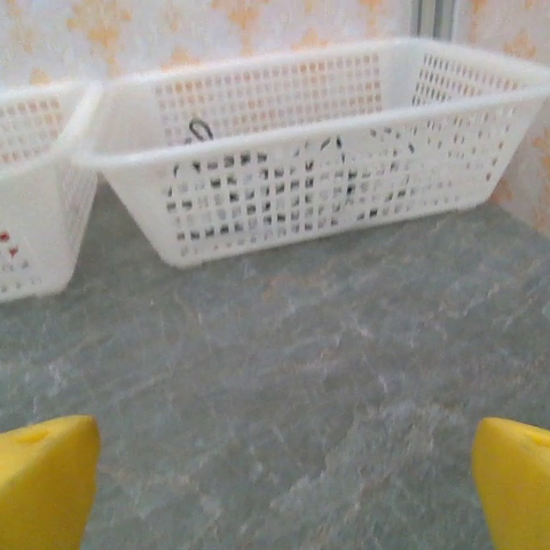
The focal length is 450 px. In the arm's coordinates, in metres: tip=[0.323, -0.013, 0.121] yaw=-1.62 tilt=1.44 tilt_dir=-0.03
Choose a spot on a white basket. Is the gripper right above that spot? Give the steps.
White basket: pixel (364, 134)
Going straight down, the gripper lands: below the picture
Gap right in the picture ≈ 0.048 m
Gap up in the picture ≈ 0.230 m
Picture right, in the arm's axes = (cos(yaw), sin(yaw)) = (cos(-1.62), sin(-1.62)) = (-0.049, -0.999)
Picture up, in the arm's axes = (-sin(yaw), cos(yaw)) = (0.999, -0.049)
Move = gap right × picture right + gap up × picture up = 0.048 × (-0.049, -0.999) + 0.230 × (0.999, -0.049) = (0.227, -0.059) m
Target = tip + move = (0.323, -0.013) + (0.227, -0.059) = (0.550, -0.072) m
Distance to move = √(0.227² + (-0.059)²) = 0.235 m
Lined up (within 0.02 m)? 0.235 ≥ 0.02, so no
